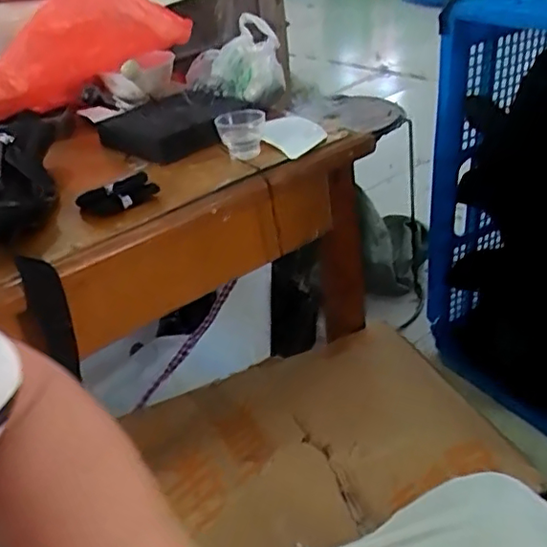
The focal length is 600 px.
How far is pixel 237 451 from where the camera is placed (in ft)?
2.202

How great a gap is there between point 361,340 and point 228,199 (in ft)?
0.937

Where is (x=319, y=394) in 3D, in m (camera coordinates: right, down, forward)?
(0.054, 0.141, 0.709)

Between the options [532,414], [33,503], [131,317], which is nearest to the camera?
[33,503]

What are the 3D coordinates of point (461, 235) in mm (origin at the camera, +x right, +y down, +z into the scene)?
(336, -68, 1085)

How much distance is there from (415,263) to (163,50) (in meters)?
0.787

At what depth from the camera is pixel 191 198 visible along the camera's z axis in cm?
60.9

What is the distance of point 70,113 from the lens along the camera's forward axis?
849mm

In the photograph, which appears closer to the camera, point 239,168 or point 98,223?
point 98,223

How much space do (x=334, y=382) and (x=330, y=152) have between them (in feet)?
0.889

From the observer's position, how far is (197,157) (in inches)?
26.27

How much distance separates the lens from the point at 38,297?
1.686 feet

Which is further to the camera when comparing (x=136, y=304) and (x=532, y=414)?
(x=532, y=414)

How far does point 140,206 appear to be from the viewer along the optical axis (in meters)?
0.592

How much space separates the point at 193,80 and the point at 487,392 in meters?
0.746

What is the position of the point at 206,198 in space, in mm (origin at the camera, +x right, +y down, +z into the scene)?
(-68, -76, 609)

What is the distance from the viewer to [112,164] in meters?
0.752

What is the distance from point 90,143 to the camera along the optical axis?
0.802m

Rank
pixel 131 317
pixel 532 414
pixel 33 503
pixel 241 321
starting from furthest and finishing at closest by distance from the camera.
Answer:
pixel 241 321
pixel 532 414
pixel 131 317
pixel 33 503

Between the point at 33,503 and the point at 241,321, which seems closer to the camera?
the point at 33,503

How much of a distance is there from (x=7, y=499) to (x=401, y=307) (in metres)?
1.129

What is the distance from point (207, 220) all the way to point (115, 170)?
0.672ft

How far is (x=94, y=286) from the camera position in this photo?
0.627m
